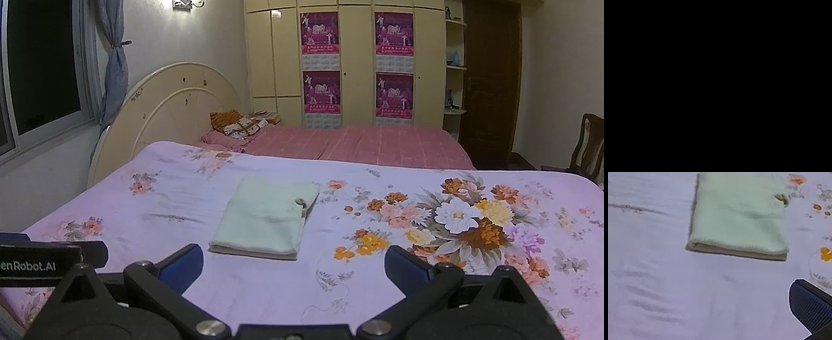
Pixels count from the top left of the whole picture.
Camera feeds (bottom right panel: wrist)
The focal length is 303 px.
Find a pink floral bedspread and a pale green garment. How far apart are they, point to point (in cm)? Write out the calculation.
Pink floral bedspread: at (611, 245), depth: about 54.4 cm
Pale green garment: at (740, 213), depth: about 59.7 cm
Offset across the image: about 25.1 cm
Depth offset = 59.7 - 54.4 = 5.3 cm
Total distance = sqrt(offset across the image^2 + depth offset^2) = sqrt(25.1^2 + 5.3^2) = 25.7 cm
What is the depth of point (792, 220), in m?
0.628
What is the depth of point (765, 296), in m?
0.460
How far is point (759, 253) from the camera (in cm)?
53.7
